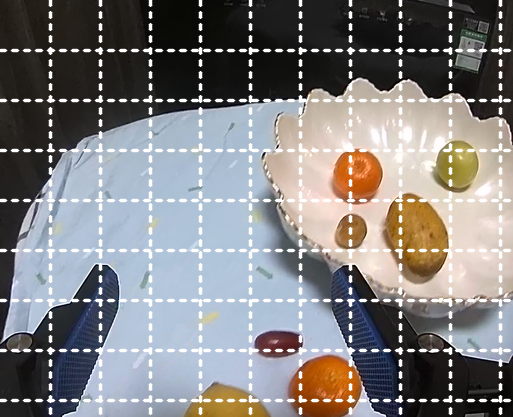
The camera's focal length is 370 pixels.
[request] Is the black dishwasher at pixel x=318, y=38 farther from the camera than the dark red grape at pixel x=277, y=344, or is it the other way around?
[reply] The black dishwasher
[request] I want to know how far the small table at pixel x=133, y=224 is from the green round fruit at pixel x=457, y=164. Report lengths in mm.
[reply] 323 mm
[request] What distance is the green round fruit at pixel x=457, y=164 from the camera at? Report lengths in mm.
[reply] 328 mm
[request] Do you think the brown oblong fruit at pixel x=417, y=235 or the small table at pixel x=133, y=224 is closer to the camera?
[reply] The brown oblong fruit
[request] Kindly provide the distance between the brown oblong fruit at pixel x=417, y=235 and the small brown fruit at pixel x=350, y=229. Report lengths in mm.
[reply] 56 mm
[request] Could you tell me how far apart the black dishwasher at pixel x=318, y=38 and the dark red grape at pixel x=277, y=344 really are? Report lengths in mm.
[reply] 462 mm
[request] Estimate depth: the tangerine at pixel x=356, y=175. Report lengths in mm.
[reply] 324 mm
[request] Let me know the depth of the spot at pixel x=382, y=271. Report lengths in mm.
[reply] 287 mm
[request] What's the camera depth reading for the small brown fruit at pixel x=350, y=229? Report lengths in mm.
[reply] 295 mm
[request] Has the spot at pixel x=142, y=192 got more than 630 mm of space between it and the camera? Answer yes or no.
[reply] No
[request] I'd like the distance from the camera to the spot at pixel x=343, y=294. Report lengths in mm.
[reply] 110 mm
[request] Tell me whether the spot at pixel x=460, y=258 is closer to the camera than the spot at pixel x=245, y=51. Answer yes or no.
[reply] Yes
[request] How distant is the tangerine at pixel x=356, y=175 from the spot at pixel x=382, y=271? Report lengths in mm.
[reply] 91 mm
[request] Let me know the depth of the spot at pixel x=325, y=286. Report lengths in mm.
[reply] 289 mm
